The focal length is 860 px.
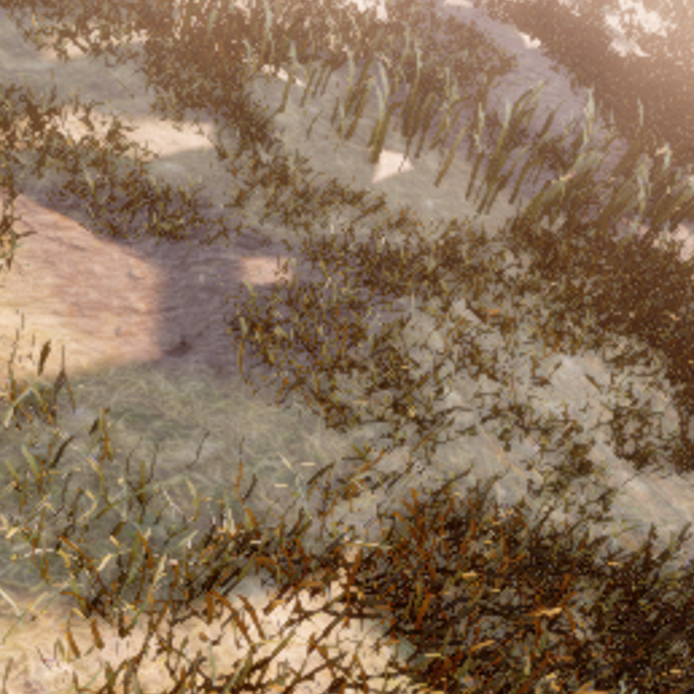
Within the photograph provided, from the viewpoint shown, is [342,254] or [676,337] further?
[676,337]

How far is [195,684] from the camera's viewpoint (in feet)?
13.0

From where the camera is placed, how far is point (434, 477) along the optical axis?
681cm

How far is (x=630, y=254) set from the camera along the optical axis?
39.7 feet

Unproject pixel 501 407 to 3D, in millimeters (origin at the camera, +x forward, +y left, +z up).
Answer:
(8179, -1489, -605)

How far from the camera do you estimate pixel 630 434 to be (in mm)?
8825

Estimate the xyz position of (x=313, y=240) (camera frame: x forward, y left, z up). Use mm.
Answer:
(9653, 356, 1130)

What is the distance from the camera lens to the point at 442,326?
341 inches

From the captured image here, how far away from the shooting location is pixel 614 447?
8628mm

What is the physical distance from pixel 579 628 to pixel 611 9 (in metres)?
25.6

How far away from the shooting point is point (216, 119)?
11.2m

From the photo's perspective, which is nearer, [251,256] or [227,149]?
[251,256]

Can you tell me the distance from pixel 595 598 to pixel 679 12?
27.5 m

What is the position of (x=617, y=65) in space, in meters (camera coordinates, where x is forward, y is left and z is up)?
(21.15, -6.47, 6.59)

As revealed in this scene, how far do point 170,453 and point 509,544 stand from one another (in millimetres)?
2544

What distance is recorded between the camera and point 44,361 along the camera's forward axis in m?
6.33

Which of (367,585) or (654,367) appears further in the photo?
(654,367)

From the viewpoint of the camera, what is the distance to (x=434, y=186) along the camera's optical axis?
39.4 feet

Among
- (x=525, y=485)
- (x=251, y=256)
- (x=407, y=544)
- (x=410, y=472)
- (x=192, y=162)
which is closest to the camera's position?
(x=407, y=544)

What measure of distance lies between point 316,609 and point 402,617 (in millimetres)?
532

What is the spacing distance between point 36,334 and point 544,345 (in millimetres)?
4884

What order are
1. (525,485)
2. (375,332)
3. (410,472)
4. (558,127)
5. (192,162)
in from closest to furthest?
1. (410,472)
2. (525,485)
3. (375,332)
4. (192,162)
5. (558,127)

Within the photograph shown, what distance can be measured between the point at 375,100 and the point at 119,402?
359 inches
